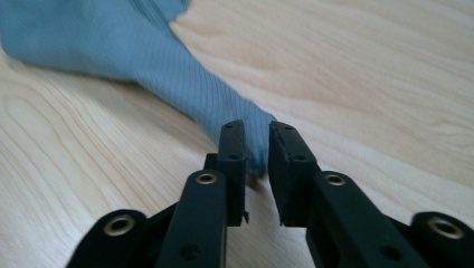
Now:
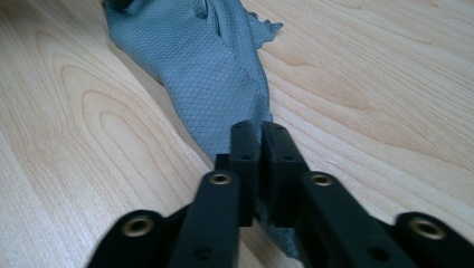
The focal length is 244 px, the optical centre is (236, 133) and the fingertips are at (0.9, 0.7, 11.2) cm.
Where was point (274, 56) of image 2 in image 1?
[188, 27]
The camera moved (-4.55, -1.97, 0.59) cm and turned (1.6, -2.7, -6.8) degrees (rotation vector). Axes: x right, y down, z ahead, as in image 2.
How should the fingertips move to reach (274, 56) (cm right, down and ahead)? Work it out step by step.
In image 1: (188, 27)
Lens distortion: small
Without the rotation = (188, 27) rotated by (-1.6, 2.7, 6.8) degrees = (213, 32)
Parallax in x = 213 - 274 = -61 px
Pixels from centre = 213 - 236 = -23 px
Depth = (focal length × move right - pixels from centre × move ahead) / parallax = (244 × (-4.55) - (-23) × 0.59) / (-61) = (-1110.2 - (-13.57)) / (-61) = -1096.63 / (-61) = 18.0 cm
Right of the camera = (x - centre x) × depth / focal length = (274 - 236) × 18.0 / 244 = 2.8 cm
Down from the camera = (y - centre y) × depth / focal length = (56 - 133) × 18.0 / 244 = -5.7 cm
Offset = (right, down, depth) - fingertips = (2.8, -5.7, 18.0) - (0.9, 0.7, 11.2) = (1.9, -6.4, 6.8) cm
Between the fingers? no
